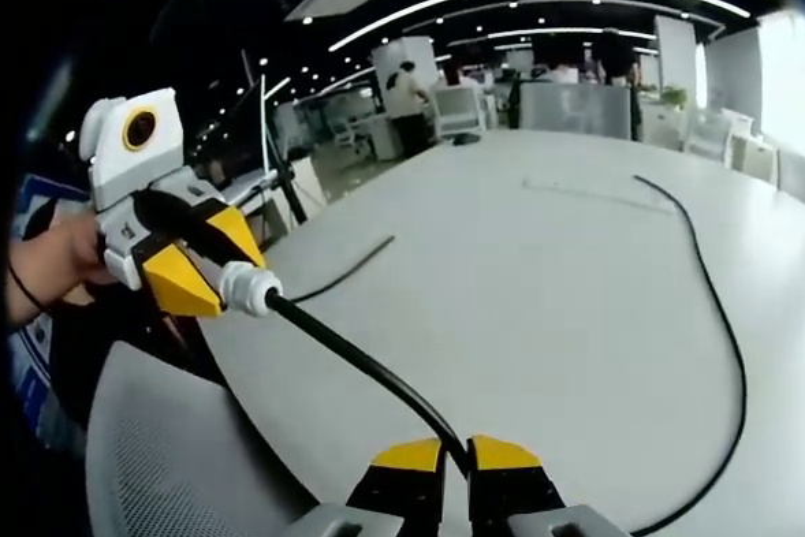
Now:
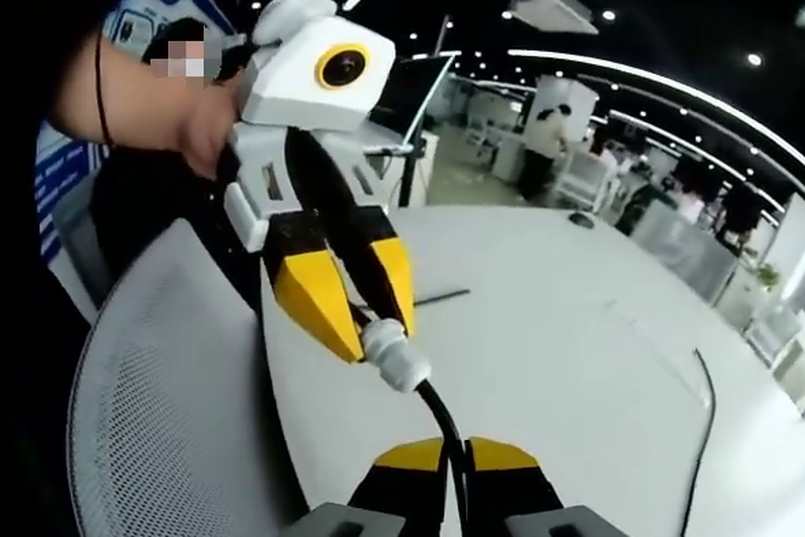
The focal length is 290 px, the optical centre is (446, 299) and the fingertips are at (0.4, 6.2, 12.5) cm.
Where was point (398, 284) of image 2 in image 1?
[236, 236]
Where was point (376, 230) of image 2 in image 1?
[211, 212]
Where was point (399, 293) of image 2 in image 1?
[239, 241]
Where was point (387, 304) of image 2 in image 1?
[232, 254]
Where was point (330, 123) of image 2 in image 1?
[157, 172]
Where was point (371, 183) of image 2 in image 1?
[203, 189]
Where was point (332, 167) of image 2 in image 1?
[168, 196]
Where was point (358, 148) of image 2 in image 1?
[189, 173]
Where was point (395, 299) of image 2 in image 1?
[237, 247]
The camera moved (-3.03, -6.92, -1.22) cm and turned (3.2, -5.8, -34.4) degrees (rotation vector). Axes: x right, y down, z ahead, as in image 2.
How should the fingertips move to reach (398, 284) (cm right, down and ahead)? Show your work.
In image 1: (236, 236)
Lens distortion: too large to triangulate
Depth by eye ≈ 13.4 cm
Right of the camera = (x - centre x) · depth / focal length = (398 - 446) · 13.4 / 290 = -2.2 cm
Down from the camera = (y - centre y) · depth / focal length = (284 - 299) · 13.4 / 290 = -0.7 cm
From the fingertips = (right, down, depth) - fingertips = (-2.2, -0.7, 13.4) - (0.4, 6.2, 12.5) = (-2.6, -6.9, 0.9) cm
Would the fingertips close on that exact spot? no
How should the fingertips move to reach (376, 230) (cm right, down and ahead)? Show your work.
In image 1: (211, 212)
Lens distortion: too large to triangulate
Depth by eye ≈ 14.0 cm
Right of the camera ≈ -3.5 cm
Down from the camera ≈ -3.5 cm
From the fingertips = (right, down, depth) - fingertips = (-3.5, -3.5, 14.0) - (0.4, 6.2, 12.5) = (-3.9, -9.7, 1.5) cm
Would the fingertips close on that exact spot? no
